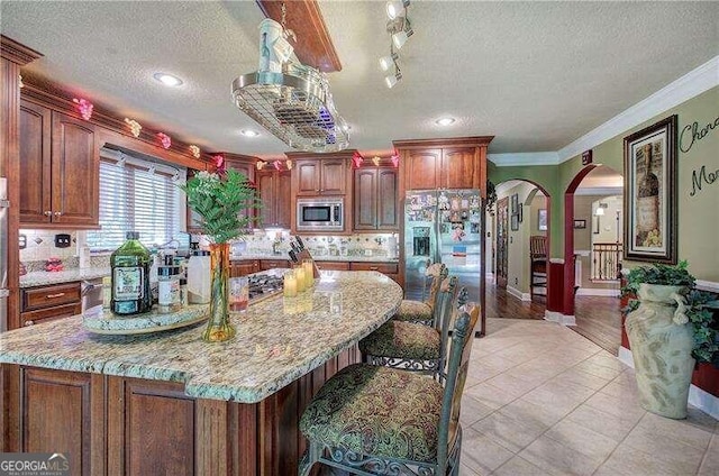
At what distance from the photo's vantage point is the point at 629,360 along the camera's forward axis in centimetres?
321

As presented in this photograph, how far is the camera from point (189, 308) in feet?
4.41

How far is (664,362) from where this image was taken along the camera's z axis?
7.46 ft

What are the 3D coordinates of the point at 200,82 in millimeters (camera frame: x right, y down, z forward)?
(-1274, -1247, 2693)

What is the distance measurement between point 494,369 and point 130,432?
2912 millimetres

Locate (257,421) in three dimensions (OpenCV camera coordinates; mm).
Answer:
(-289, 521, 954)

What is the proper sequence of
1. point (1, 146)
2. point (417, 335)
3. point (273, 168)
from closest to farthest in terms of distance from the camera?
point (417, 335)
point (1, 146)
point (273, 168)

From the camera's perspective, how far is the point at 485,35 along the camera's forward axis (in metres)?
2.02

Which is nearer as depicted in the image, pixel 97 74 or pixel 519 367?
pixel 97 74

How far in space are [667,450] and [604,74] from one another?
2.52 m

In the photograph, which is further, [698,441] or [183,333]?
[698,441]

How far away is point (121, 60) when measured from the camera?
7.75 feet

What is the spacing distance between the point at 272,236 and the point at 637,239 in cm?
484

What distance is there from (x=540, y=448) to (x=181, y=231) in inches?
190

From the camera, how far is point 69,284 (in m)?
2.73

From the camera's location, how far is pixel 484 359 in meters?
3.34

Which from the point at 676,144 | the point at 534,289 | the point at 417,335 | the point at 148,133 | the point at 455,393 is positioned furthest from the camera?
the point at 534,289

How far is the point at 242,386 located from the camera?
0.81 meters

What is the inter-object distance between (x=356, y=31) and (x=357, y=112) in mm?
1346

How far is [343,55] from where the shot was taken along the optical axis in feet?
7.39

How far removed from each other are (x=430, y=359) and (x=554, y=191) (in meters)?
4.11

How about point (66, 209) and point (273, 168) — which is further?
point (273, 168)

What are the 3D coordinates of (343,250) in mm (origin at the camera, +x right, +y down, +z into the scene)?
(-267, 212, 5512)
